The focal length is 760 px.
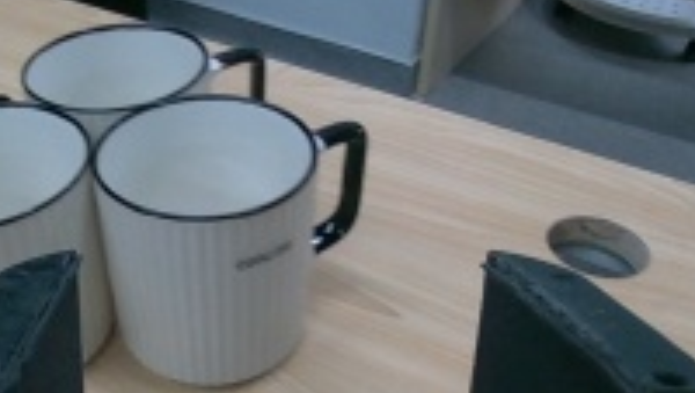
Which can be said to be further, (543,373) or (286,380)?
(286,380)

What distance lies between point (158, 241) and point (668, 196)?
1.017ft

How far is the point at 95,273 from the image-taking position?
29.4 centimetres

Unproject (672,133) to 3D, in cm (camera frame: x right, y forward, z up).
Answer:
(63.2, 163.9, 11.9)

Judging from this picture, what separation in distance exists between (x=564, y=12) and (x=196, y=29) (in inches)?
37.37

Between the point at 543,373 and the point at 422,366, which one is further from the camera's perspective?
the point at 422,366

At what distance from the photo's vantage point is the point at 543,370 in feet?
0.29

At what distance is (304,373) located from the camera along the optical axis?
32.6 centimetres

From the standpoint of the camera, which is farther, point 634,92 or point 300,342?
point 634,92

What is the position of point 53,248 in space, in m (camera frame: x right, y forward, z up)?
(-0.108, 0.265, -0.019)

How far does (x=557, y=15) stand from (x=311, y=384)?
6.281 ft

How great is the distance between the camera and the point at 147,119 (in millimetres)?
312

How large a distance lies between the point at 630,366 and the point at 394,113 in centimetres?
43.9

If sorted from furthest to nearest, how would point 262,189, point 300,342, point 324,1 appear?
point 324,1 > point 300,342 > point 262,189

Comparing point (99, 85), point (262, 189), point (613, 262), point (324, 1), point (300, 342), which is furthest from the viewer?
point (324, 1)

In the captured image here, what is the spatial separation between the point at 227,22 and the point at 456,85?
0.56 metres

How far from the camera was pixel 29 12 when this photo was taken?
611mm

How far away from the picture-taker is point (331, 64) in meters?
1.79

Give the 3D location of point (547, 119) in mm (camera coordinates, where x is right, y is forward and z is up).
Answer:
(401, 1662, 153)

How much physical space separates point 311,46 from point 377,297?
1474mm

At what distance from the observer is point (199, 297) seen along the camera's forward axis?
27.7cm

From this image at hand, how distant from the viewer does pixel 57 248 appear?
0.27 m

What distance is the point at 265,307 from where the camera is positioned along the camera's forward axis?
0.29m
